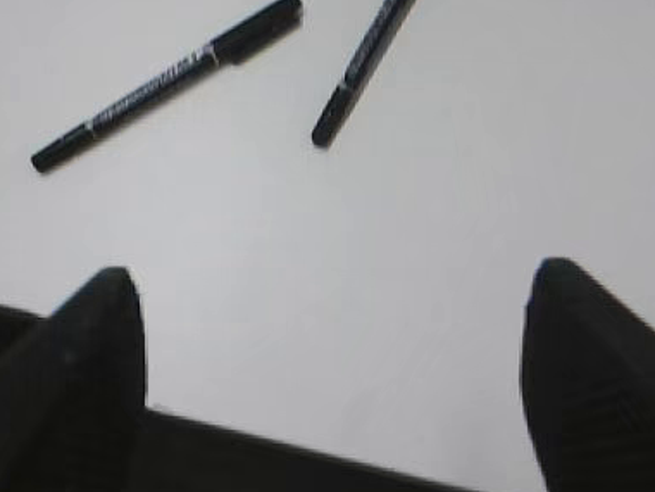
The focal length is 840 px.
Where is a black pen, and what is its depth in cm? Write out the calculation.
Location: (259, 30)
Edge pixels: (37, 168), (301, 5)
Size in the image = sqrt((301 - 37)^2 + (168 - 5)^2) = 310 px
Real size: about 13.6 cm
Depth = focal length * real size / size in the image = 840 * 13.6 / 310 = 36.9 cm
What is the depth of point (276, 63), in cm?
38.7
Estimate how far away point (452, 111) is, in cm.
37.5
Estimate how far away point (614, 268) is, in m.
0.34
